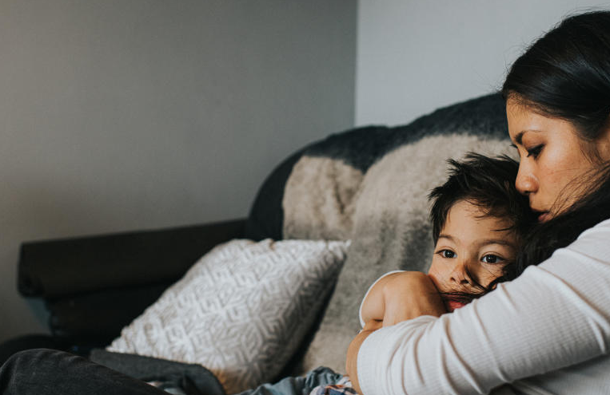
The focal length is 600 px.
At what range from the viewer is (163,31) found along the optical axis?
214 cm

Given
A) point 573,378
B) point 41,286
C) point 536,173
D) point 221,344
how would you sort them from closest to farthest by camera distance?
point 573,378 → point 536,173 → point 221,344 → point 41,286

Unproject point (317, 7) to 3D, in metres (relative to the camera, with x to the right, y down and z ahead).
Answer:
(0.05, -0.77, 2.41)

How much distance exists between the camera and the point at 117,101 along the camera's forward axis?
82.4 inches

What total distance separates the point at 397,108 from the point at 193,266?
917 mm

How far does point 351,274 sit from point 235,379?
37 centimetres

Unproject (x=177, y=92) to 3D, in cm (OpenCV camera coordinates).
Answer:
(-46, -38, 219)

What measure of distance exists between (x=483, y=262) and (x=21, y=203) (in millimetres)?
1615

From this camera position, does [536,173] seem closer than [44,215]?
Yes

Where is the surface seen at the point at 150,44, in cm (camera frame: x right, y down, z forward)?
(-55, -54, 213)

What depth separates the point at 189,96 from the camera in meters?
2.21

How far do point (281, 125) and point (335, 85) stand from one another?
0.29 m

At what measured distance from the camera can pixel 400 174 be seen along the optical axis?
1444mm

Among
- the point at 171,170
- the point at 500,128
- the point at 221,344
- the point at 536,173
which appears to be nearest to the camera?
the point at 536,173

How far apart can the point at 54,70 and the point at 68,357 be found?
1.40 m

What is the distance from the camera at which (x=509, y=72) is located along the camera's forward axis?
2.79ft

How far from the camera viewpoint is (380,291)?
0.89 m

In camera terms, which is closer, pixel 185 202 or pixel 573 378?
pixel 573 378

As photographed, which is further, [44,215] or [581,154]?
[44,215]

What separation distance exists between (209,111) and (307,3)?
0.60 meters

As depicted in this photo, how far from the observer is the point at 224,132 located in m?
2.29

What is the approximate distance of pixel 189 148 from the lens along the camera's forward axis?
87.9 inches

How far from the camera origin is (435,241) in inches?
42.8
